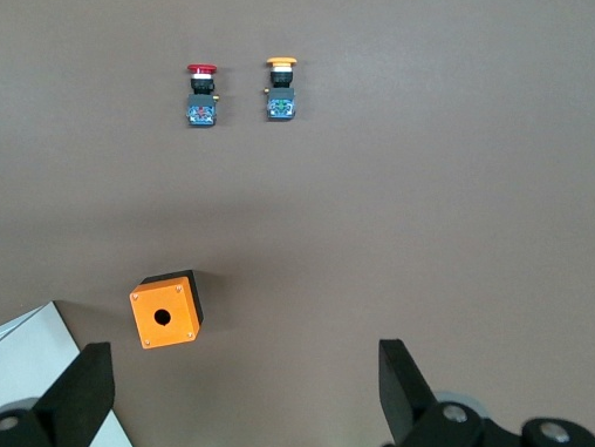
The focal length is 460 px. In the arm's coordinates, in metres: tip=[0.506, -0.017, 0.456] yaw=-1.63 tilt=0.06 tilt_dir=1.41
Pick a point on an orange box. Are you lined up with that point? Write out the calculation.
Orange box: at (168, 310)
Spot straight below the gripper: (284, 189)
Offset right in the image ≈ -0.151 m
Offset up in the image ≈ -0.146 m
Image right, in the arm's axes = (cos(yaw), sin(yaw)) = (cos(-1.63), sin(-1.63)) = (-0.059, -0.998)
Image up, in the arm's axes = (-sin(yaw), cos(yaw)) = (0.998, -0.059)
Move = offset right × image right + offset up × image up = -0.151 × (-0.059, -0.998) + (-0.146) × (0.998, -0.059) = (-0.137, 0.159) m
Goal = tip + move = (0.506, -0.017) + (-0.137, 0.159) = (0.369, 0.142) m
Distance to move = √((-0.137)² + 0.159²) = 0.210 m
Lined up (within 0.02 m)? 0.210 ≥ 0.02, so no
